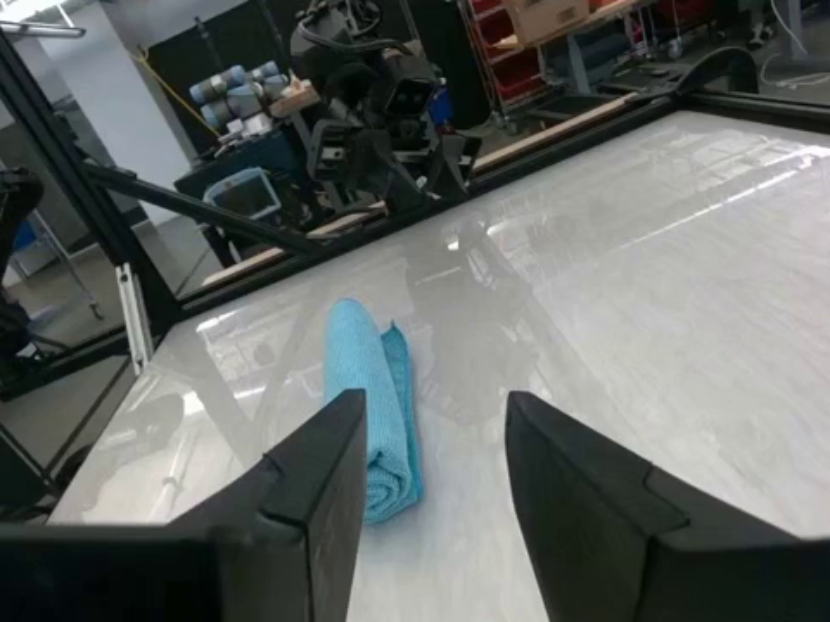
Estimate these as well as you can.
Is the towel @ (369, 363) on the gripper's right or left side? left
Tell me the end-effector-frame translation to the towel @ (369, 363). left: 2.2 cm, then down: 10.3 cm, then forward: 23.5 cm
